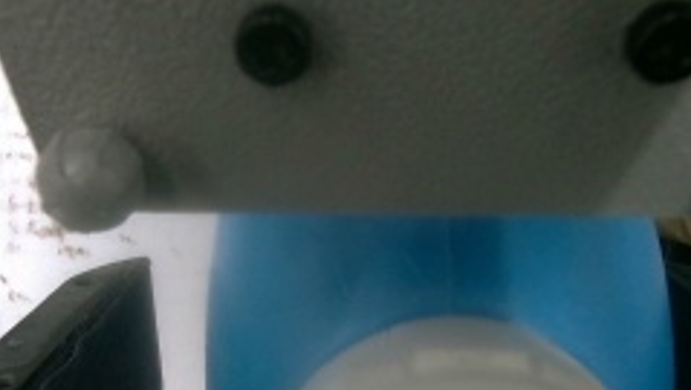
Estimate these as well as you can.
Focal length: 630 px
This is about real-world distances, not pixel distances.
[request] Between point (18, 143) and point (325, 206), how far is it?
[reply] about 28.0 centimeters
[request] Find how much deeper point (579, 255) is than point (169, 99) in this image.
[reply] about 2.4 centimeters
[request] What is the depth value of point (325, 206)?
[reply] about 5.8 centimeters
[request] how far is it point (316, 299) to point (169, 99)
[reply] about 3.4 centimeters
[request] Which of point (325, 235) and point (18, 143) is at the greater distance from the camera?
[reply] point (18, 143)
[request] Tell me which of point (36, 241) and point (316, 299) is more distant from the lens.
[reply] point (36, 241)
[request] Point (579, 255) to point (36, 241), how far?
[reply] about 28.0 centimeters
